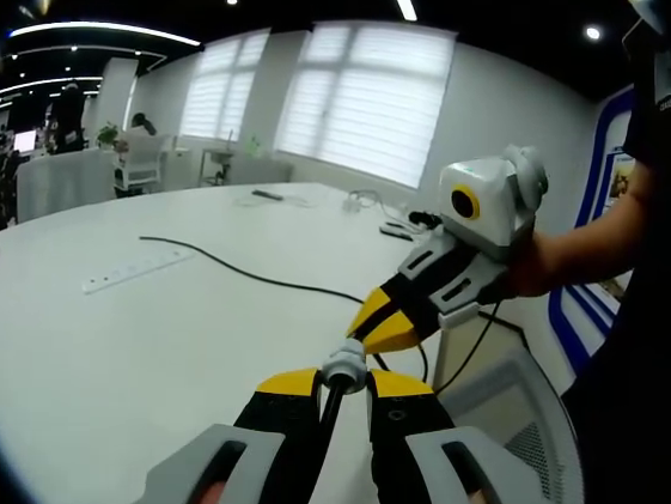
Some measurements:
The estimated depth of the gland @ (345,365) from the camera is 0.109 meters.
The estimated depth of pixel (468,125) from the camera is 1.865 meters.
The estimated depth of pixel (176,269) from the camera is 0.474 meters.
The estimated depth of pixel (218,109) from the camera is 3.254 meters.
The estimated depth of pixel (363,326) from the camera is 0.197 meters.
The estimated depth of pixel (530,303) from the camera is 1.959 meters.
